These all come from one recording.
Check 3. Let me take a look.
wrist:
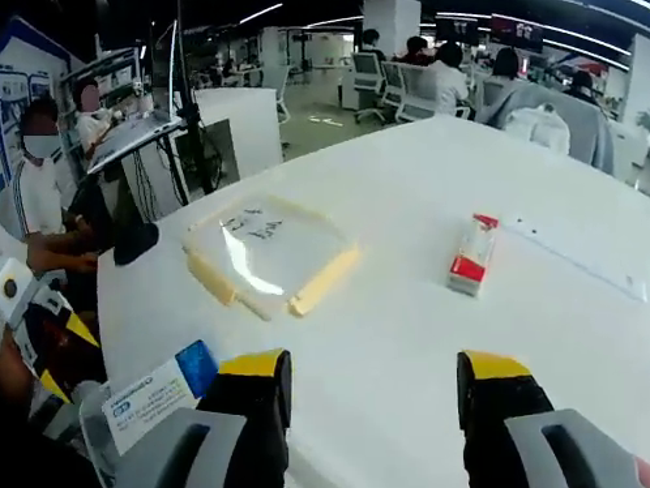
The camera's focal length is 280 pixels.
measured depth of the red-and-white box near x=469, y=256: 292 mm.
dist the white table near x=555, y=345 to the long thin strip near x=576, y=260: 176 mm.
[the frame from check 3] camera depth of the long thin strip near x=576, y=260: 285 mm.
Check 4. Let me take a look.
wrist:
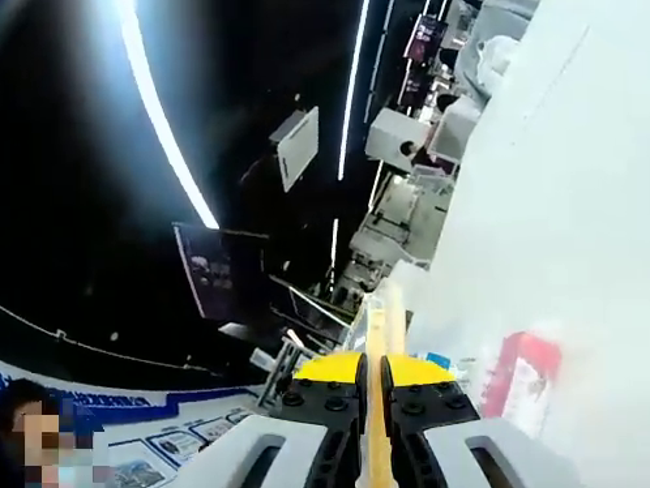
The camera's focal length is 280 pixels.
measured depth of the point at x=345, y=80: 3904 mm.
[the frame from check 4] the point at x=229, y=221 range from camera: 3337 mm.
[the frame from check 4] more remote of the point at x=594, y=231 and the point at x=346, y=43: The point at x=346, y=43.
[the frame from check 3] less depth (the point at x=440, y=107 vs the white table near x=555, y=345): The white table near x=555, y=345.
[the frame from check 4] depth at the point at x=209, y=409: 2809 mm.
